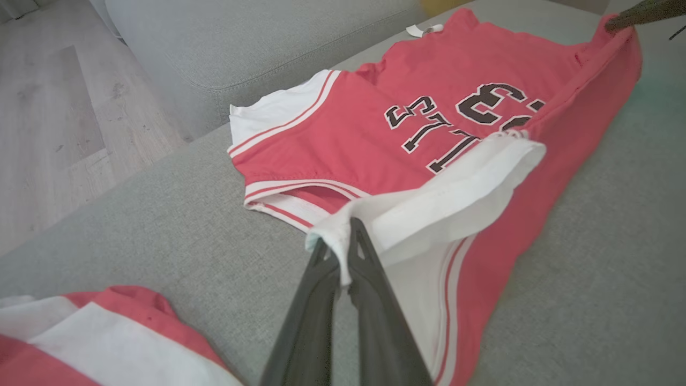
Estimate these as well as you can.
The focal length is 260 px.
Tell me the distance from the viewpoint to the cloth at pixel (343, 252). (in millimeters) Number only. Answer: 83
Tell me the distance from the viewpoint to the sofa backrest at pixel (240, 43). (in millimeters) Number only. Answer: 448
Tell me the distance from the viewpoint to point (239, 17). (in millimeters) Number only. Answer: 490
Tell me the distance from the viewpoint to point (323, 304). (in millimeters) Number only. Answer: 68
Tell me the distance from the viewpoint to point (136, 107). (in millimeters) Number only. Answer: 992
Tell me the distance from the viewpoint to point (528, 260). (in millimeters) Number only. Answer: 176
